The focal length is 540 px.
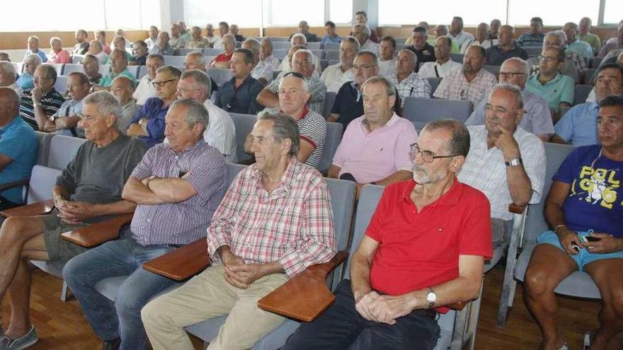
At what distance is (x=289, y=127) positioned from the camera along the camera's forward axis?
2.29 m

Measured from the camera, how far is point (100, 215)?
8.82 ft

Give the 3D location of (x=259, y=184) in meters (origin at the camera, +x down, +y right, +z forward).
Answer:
(0.04, -0.22, 2.30)

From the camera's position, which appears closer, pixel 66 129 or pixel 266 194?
pixel 266 194

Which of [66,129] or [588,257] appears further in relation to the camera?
[66,129]

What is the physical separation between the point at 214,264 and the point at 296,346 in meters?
0.63

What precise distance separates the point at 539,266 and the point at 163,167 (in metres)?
1.77

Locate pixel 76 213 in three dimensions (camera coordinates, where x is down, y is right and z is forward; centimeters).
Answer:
(19, -115, 262)

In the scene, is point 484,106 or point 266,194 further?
point 484,106

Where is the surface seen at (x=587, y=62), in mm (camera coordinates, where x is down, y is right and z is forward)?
(-1481, 3629, 7066)

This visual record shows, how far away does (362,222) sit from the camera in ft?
7.38

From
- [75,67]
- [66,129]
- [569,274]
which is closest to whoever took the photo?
[569,274]

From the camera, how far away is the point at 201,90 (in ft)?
11.3

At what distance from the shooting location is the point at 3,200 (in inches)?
128

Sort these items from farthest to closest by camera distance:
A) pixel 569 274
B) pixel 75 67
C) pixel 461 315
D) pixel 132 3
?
1. pixel 132 3
2. pixel 75 67
3. pixel 569 274
4. pixel 461 315

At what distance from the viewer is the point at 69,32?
38.2ft

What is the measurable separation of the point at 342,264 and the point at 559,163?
1303 millimetres

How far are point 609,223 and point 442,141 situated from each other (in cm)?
107

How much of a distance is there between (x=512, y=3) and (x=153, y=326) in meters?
11.4

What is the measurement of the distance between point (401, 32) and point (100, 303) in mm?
11384

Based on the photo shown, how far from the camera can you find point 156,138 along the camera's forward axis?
12.0 ft

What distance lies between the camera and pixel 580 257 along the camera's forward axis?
2352 mm

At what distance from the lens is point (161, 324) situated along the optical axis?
202 centimetres
